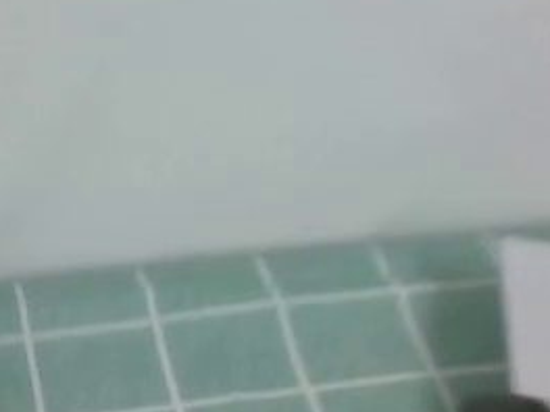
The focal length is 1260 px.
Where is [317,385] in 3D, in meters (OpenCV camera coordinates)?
(0.017, 0.071, 0.500)

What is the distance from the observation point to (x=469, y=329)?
1.751 feet

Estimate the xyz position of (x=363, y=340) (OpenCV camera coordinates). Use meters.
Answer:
(0.036, 0.055, 0.523)

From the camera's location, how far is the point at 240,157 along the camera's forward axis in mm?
524

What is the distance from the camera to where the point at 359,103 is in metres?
0.524

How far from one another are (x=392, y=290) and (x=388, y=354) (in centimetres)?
4.1

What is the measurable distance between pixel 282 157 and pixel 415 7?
81 mm

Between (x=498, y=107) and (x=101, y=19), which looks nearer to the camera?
(x=101, y=19)

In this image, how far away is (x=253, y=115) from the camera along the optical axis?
51.2 centimetres

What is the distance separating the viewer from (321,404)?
1.612ft

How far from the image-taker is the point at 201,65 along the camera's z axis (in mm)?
489

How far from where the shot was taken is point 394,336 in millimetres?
527

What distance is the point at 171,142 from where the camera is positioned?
0.510 meters

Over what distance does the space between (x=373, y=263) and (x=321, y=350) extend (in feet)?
0.209

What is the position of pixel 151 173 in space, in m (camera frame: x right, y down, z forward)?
(-0.051, -0.013, 0.517)

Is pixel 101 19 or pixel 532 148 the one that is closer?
pixel 101 19

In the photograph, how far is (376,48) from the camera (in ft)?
1.669

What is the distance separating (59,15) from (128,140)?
0.067 meters

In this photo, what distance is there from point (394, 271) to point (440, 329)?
3.9cm

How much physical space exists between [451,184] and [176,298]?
13.2 cm
